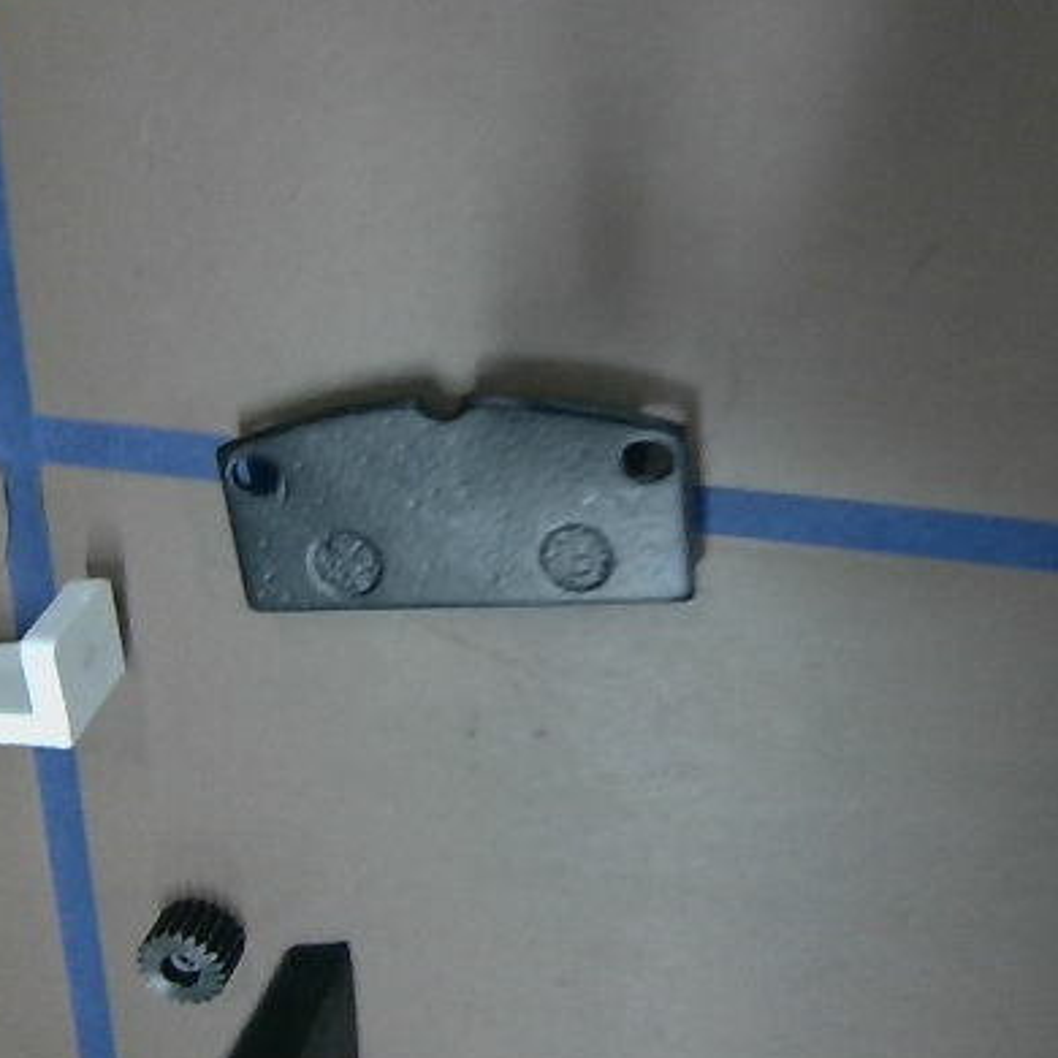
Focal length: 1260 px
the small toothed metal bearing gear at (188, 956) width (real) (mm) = 20
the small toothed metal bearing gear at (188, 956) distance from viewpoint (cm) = 28.5
